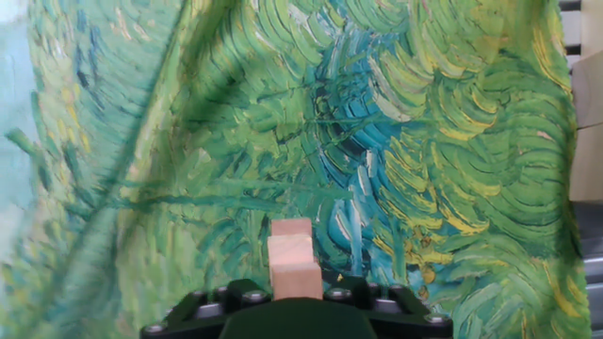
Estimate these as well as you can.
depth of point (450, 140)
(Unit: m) 0.36 metres from the camera.
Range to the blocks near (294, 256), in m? 0.28 metres from the camera.
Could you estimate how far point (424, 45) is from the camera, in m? Maybe 0.37 metres.
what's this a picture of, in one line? A wrist-camera view of a dark gripper at some pale pinkish block-like pieces, over a cloth with a painted-looking green, blue and yellow pattern.
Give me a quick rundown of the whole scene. A cloth printed with swirling green, blue and yellow brushstrokes fills most of the view, with some folds in it. Pale pinkish block-like pieces sit in a line at the bottom centre, right by the dark gripper. Some grey and beige surfaces show past the cloth at the right edge.
